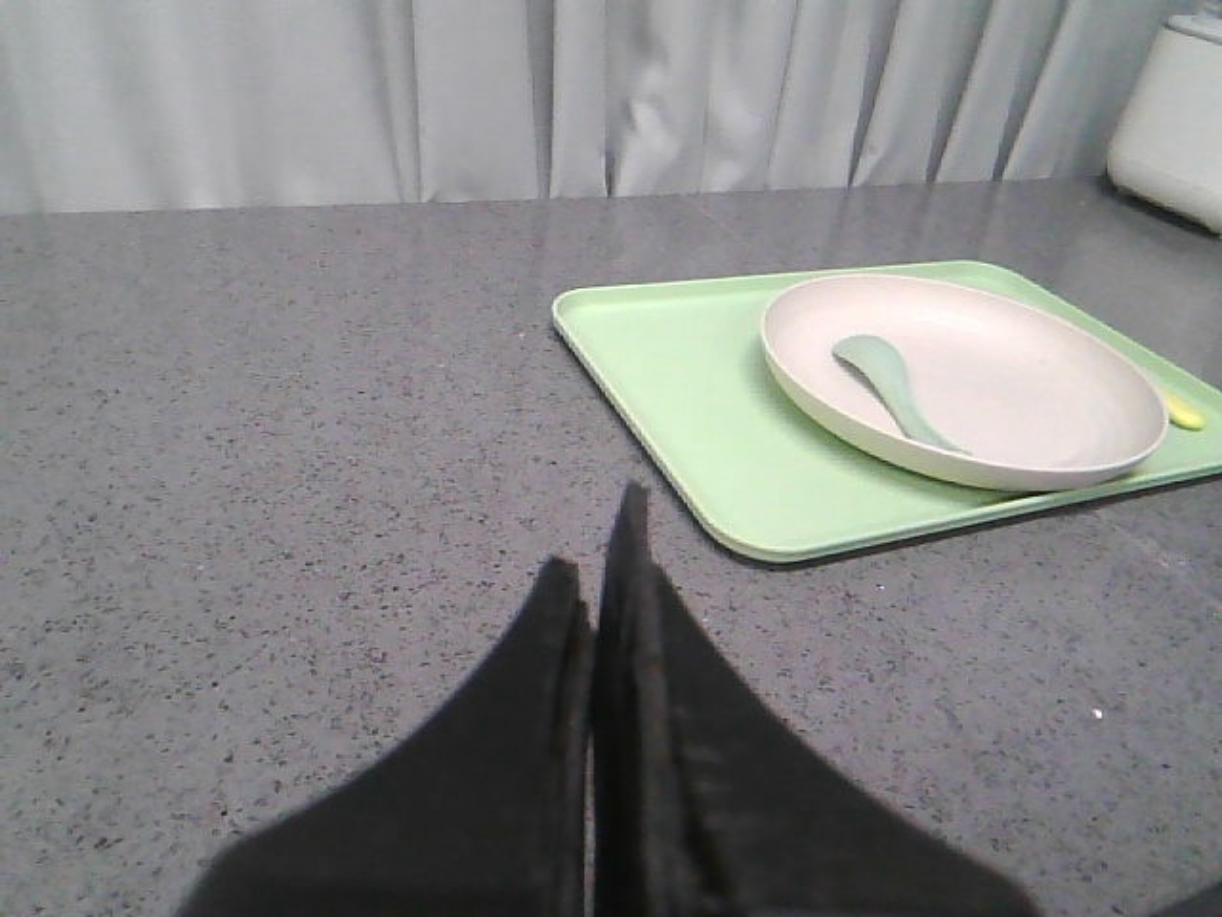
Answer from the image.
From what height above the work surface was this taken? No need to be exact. Around 27cm
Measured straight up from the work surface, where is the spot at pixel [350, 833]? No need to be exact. Around 21cm
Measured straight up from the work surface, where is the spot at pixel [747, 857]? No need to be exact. Around 21cm
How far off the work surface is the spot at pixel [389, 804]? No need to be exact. Around 21cm
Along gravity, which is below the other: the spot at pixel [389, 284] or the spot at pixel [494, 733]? The spot at pixel [389, 284]
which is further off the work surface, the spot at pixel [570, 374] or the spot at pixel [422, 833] The spot at pixel [422, 833]
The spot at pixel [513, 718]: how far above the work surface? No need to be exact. Around 20cm
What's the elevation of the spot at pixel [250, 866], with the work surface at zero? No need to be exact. Around 21cm
